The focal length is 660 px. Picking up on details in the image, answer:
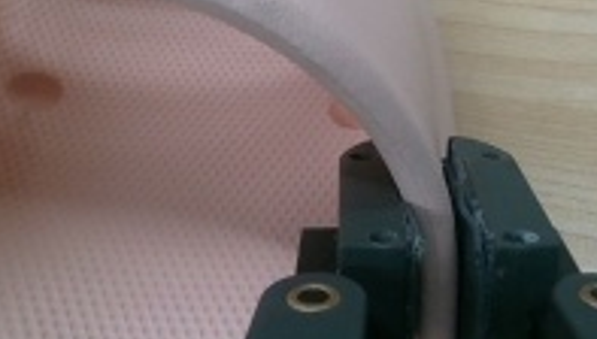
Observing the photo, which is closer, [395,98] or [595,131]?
[395,98]

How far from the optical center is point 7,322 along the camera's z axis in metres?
0.145

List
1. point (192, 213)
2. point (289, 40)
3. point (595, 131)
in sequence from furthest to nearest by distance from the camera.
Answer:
point (192, 213) → point (595, 131) → point (289, 40)

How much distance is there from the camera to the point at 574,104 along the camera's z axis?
0.154 meters

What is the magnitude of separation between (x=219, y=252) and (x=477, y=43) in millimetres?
87

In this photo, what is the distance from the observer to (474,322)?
78 mm

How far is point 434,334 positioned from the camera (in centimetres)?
8.9

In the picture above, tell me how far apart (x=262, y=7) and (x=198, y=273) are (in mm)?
98

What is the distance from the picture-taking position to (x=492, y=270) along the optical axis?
0.073 m

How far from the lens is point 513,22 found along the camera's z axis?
172mm

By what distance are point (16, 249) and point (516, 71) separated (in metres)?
0.129

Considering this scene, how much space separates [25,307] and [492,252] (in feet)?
0.370

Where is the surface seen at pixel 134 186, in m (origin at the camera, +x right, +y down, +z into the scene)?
(-0.041, 0.004, 0.174)

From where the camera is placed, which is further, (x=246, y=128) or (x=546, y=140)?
(x=246, y=128)

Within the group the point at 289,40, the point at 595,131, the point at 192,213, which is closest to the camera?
the point at 289,40

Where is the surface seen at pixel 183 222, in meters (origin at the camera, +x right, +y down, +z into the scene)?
(-0.028, 0.013, 0.170)

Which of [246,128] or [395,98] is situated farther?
[246,128]

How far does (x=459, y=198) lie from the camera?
0.087 meters

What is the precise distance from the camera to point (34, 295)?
0.500 feet

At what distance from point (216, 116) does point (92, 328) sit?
0.061m

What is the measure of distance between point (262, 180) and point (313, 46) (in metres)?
0.095

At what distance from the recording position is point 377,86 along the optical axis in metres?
0.082

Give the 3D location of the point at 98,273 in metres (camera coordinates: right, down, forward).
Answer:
(-0.046, 0.025, 0.161)
